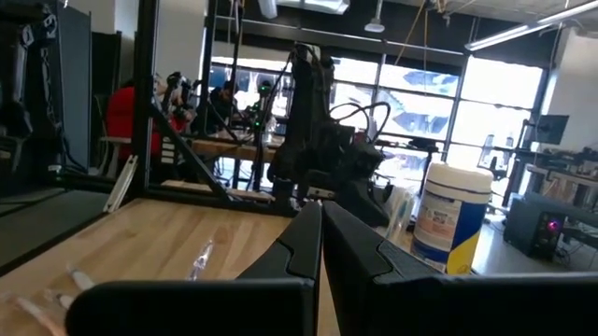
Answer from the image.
1. Which is closer to the camera if you compare the surface at [556, 248] and the surface at [458, 270]?
a) the surface at [556, 248]
b) the surface at [458, 270]
b)
2. Check which of the surface at [87, 79] and the surface at [21, 287] is farther from the camera.
a) the surface at [21, 287]
b) the surface at [87, 79]
b)
3. Give the depth of the surface at [104, 46] relative to the camera.
a) 5.6 feet
b) 10.4 feet
b)
4. Check whether the distance from the camera to the surface at [460, 154] is below 30 feet.
a) Yes
b) No
a)
5. How far off is the surface at [506, 95] from whoever took this picture?
a) 22.8 feet
b) 8.6 feet
c) 14.0 feet
c)
